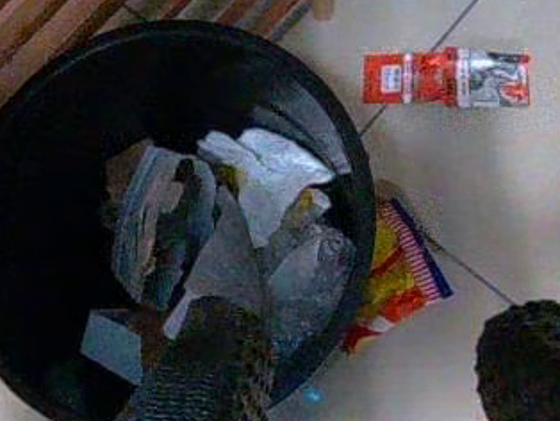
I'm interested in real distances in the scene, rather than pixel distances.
The estimated distance from the spot at x=13, y=368 to the spot at x=352, y=316 is 21.4 centimetres.
The spot at x=352, y=316 has a depth from the camera of 45.6 centimetres.
By my estimate, the spot at x=241, y=159 is 58.3 centimetres from the camera.
The spot at x=13, y=368 appears at a camera distance of 45.5 centimetres.
The direct distance between the spot at x=15, y=113 and the spot at x=25, y=68 works out to 3.9 centimetres.
